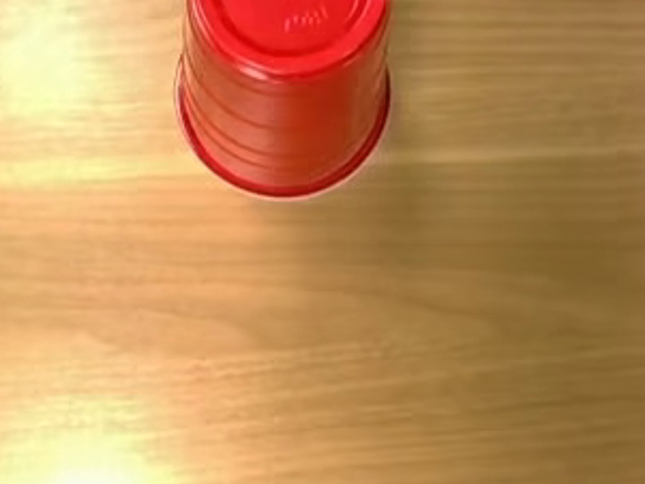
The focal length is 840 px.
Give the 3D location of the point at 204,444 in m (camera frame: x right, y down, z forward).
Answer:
(-0.051, 0.088, 0.354)

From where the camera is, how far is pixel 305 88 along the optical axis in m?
0.272

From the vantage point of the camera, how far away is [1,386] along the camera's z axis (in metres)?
0.350

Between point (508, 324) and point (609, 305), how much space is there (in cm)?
4.4

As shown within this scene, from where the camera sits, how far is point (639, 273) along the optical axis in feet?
1.245

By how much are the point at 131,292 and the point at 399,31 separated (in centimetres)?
16.4

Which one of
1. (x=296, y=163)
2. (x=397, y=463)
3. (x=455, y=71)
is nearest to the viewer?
(x=296, y=163)

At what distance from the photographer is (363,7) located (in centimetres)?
26.8

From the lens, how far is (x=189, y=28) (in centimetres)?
28.0

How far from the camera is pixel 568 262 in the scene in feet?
1.238

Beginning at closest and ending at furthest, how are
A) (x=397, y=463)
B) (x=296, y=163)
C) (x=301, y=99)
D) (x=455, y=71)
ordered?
(x=301, y=99) → (x=296, y=163) → (x=397, y=463) → (x=455, y=71)

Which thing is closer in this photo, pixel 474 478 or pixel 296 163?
pixel 296 163

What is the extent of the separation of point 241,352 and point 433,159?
11.9cm

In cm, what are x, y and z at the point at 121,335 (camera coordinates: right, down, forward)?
(-8.8, 4.1, 35.7)

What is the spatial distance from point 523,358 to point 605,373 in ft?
0.115

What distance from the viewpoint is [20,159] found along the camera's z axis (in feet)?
1.193

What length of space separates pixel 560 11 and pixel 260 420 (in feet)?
0.728

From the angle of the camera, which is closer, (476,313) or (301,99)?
(301,99)

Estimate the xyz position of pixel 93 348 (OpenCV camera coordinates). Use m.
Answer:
(-0.100, 0.046, 0.355)

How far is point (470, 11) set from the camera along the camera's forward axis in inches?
15.31

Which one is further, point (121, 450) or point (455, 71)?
point (455, 71)

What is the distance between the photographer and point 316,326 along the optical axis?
0.365 m

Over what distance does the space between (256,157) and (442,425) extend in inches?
5.49
